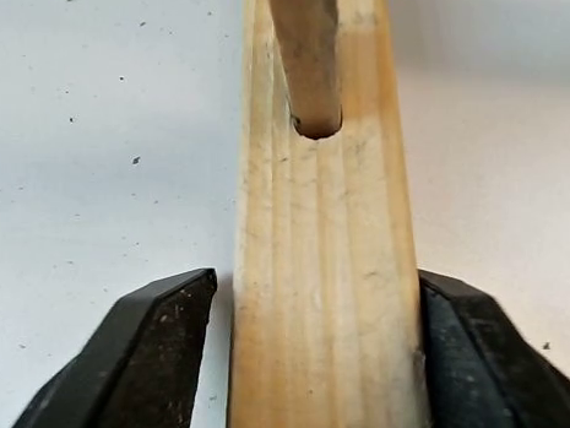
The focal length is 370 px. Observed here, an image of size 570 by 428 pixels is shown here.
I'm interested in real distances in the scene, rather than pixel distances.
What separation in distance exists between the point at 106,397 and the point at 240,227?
45mm

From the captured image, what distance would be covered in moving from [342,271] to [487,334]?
0.030m

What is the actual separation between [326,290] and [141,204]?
6.8 centimetres

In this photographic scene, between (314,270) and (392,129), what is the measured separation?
3.9 cm

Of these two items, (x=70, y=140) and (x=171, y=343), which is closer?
(x=171, y=343)

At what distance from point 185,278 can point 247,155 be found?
3.3 centimetres

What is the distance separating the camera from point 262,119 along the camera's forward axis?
0.313 feet

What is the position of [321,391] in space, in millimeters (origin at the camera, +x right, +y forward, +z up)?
(7, 70, -35)

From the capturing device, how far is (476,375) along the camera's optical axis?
0.057 m

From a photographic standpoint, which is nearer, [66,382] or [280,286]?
[66,382]

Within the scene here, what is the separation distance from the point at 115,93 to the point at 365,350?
11.6 cm

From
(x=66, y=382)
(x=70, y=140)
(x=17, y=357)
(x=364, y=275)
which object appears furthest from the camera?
(x=70, y=140)

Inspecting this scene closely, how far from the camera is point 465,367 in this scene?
6.0 cm

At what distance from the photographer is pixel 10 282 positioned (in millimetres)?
109

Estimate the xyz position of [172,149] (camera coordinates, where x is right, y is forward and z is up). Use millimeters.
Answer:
(-36, 124, 20)

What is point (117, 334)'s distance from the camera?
63 millimetres

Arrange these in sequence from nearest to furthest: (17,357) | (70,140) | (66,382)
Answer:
(66,382) < (17,357) < (70,140)

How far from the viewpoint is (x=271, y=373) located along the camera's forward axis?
73 mm

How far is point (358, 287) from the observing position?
7.8cm

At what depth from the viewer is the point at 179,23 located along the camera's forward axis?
0.142 m

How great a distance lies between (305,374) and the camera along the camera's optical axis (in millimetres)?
72

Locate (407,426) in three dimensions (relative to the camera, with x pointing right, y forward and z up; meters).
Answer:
(0.023, 0.066, -0.040)
